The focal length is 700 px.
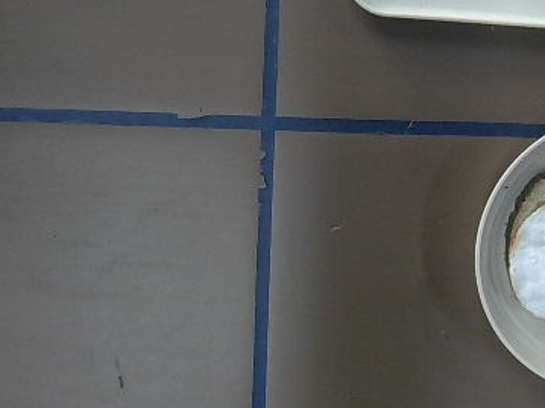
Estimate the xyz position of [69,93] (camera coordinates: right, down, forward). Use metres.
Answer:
(-0.145, -0.079, 0.505)

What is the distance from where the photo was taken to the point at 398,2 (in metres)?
0.487

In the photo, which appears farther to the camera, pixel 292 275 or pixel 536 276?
pixel 292 275

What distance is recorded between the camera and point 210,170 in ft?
1.663

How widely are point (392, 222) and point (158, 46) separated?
0.209m

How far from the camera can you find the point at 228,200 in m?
0.509

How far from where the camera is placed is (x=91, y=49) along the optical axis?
1.643 ft

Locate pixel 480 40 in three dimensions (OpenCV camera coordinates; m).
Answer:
(0.146, -0.115, 0.489)

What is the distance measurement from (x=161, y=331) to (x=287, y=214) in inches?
5.02

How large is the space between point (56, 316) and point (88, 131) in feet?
0.456

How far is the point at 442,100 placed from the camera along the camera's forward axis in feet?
1.623

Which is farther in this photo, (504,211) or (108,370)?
(108,370)

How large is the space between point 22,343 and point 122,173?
14.9 cm

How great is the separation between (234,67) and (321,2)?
76mm

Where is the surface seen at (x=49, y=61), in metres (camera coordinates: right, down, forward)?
(-0.158, -0.101, 0.503)

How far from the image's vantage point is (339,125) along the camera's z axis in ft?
1.639

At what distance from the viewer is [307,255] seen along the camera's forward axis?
1.676 feet

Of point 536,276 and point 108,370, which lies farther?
point 108,370

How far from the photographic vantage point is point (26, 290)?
0.522 m

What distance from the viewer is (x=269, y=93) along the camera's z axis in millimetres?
499

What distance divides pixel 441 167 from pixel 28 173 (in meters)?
0.297
